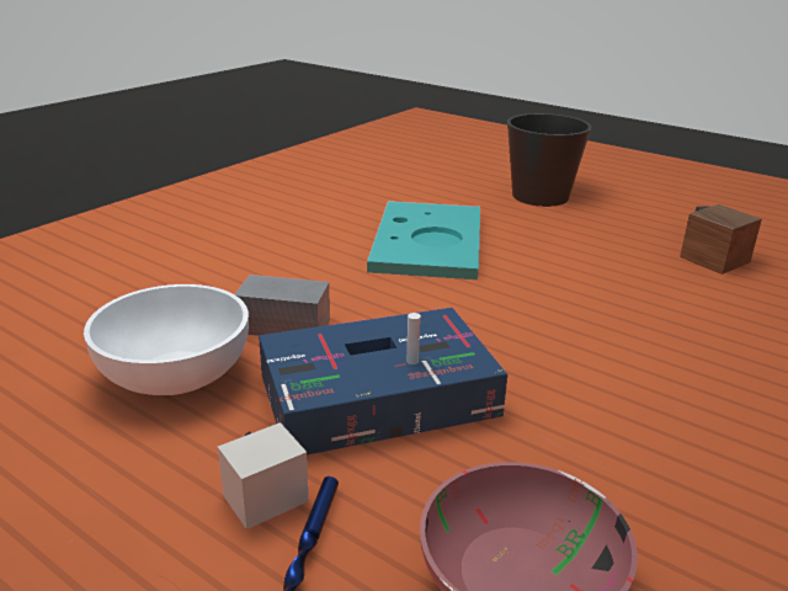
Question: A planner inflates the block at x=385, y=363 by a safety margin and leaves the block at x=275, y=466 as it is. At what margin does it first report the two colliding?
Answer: About 0.009 m

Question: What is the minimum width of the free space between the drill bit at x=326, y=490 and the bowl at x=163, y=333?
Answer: About 0.098 m

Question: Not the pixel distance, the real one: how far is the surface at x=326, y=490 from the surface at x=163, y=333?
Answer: About 0.186 m

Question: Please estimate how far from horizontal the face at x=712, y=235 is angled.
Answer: About 90 deg

